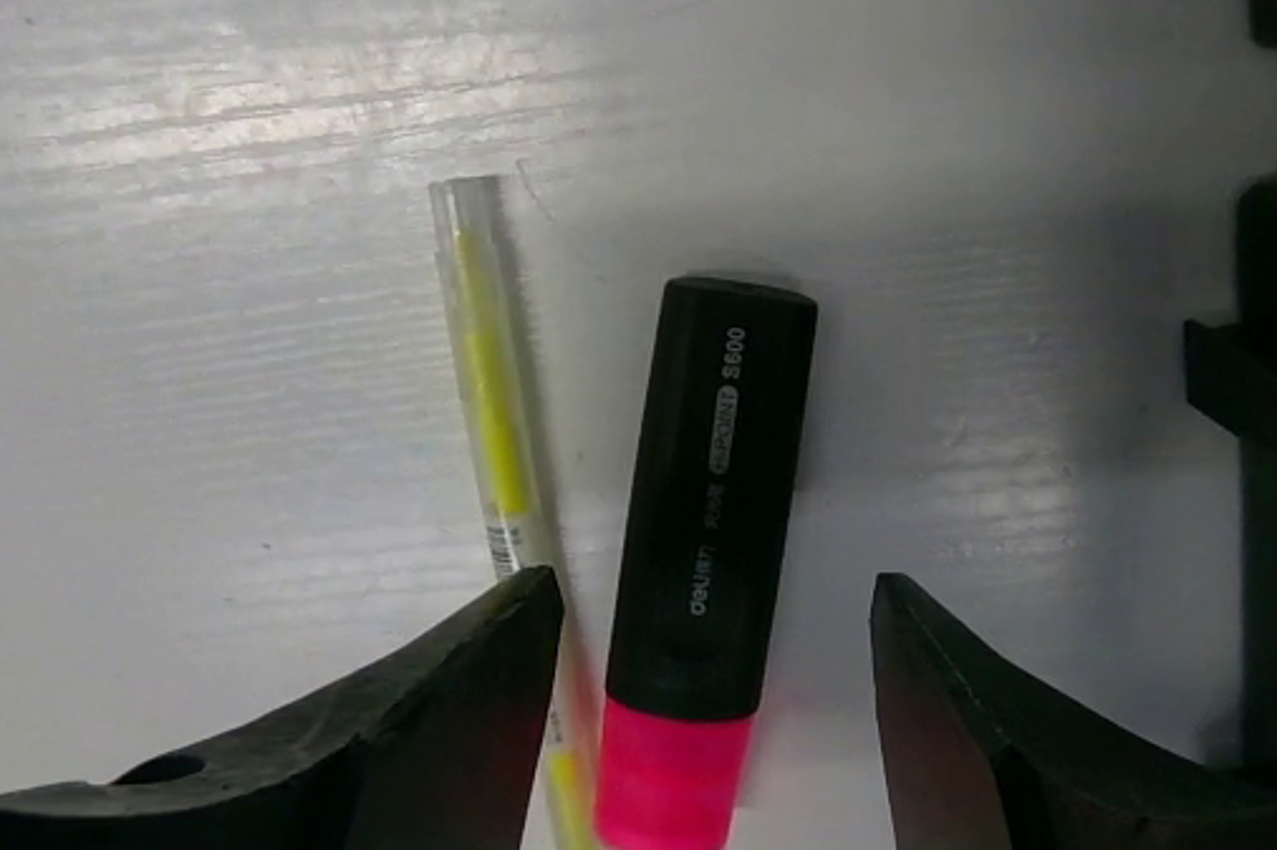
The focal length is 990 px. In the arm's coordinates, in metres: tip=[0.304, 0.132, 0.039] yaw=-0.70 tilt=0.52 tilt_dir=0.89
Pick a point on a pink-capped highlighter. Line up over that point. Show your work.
Pink-capped highlighter: at (723, 412)
Where the gripper would land: (714, 563)
Gap right in the image ≈ 0.001 m
Gap up in the image ≈ 0.025 m
Image right, in the arm's axes = (cos(yaw), sin(yaw)) = (cos(-0.70), sin(-0.70)) = (0.765, -0.644)
Image up, in the arm's axes = (-sin(yaw), cos(yaw)) = (0.644, 0.765)
Move = gap right × image right + gap up × image up = 0.001 × (0.765, -0.644) + 0.025 × (0.644, 0.765) = (0.017, 0.018) m
Target = tip + move = (0.304, 0.132) + (0.017, 0.018) = (0.321, 0.150) m
Distance to move = √(0.017² + 0.018²) = 0.025 m
Lined up before moving (within 0.02 m)? 0.025 ≥ 0.02, so no
